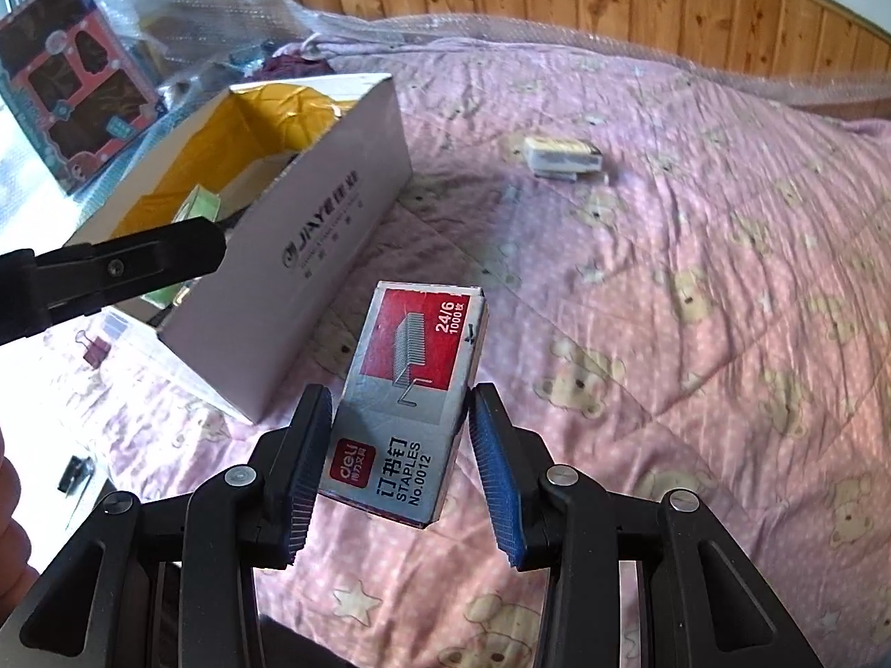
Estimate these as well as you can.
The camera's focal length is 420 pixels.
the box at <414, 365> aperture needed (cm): 3.5
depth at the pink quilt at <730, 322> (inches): 10.2
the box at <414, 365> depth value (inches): 4.6
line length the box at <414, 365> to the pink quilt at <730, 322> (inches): 11.7
